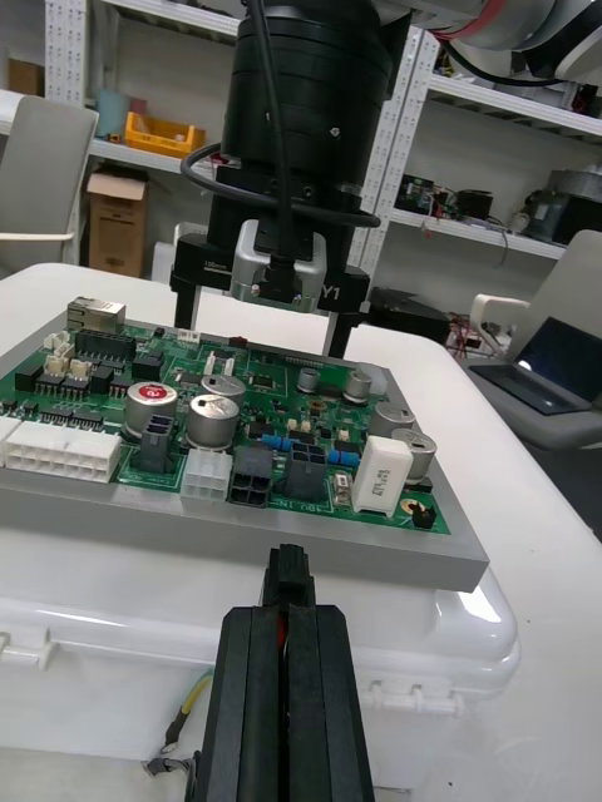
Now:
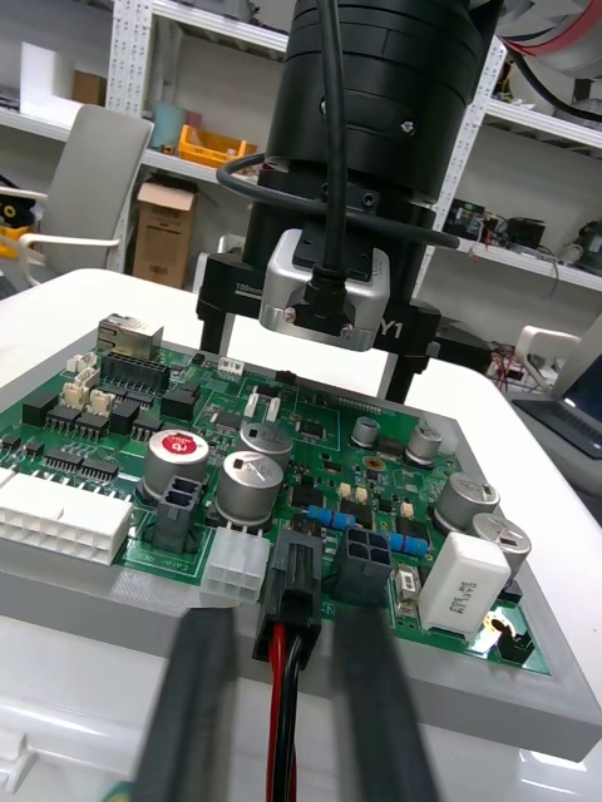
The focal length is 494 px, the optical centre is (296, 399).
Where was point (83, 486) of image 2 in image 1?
[79, 427]
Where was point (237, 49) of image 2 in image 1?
[178, 31]
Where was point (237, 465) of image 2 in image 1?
[201, 404]
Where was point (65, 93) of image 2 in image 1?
[3, 84]
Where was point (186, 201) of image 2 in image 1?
[137, 190]
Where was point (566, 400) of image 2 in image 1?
[520, 363]
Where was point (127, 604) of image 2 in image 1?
[124, 505]
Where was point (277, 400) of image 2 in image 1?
[232, 360]
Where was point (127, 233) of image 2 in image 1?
[79, 226]
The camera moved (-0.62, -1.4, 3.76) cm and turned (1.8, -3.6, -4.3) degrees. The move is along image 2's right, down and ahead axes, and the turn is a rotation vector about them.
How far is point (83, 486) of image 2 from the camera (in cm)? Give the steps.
In image 1: (79, 427)
Lens distortion: small
With the camera's turn undone = (79, 427) rotated by (-1.8, 3.6, 4.3) degrees = (113, 427)
Shift in y = 427 - 486 = -59 px
Pixels from centre = 427 - 399 = 28 px
Depth = (focal length * move down - pixels from centre * move ahead) / shift = (494 * (-1.4) - 28 * 3.76) / (-59) = (-691.6 - 105.28) / (-59) = -796.88 / (-59) = 13.5 cm
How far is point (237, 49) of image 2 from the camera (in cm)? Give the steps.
In image 1: (178, 31)
Lens distortion: too large to triangulate
Depth by eye ≈ 234.9 cm
